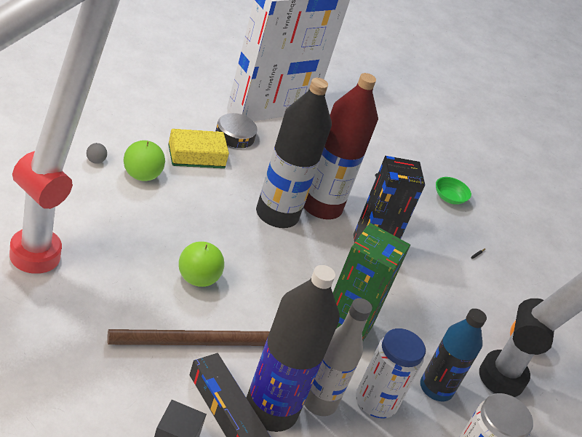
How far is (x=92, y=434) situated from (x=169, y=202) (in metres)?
0.541

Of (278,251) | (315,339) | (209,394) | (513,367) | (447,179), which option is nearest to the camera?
(315,339)

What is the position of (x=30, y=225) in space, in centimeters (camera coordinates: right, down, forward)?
(-42.0, 1.1, 149.6)

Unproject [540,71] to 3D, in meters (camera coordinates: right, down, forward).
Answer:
(0.681, -0.401, 2.530)

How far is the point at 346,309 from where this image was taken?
61.22 inches

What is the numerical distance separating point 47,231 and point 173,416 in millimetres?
390

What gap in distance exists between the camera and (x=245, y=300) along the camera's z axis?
1.623 metres

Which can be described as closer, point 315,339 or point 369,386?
point 315,339

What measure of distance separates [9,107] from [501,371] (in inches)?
42.40

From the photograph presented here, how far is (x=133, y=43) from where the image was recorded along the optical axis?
6.997ft

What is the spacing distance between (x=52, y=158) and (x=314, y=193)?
1.872 ft

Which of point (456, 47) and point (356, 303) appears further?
point (456, 47)

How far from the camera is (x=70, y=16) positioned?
2150 mm

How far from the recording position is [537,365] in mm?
1685

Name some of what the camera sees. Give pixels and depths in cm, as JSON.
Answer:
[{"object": "box", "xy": [393, 197], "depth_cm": 167.7}, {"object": "jar", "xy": [391, 373], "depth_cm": 142.7}]

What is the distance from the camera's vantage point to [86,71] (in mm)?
1347

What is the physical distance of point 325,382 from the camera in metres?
1.428

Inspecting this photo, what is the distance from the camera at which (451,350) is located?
1491 mm
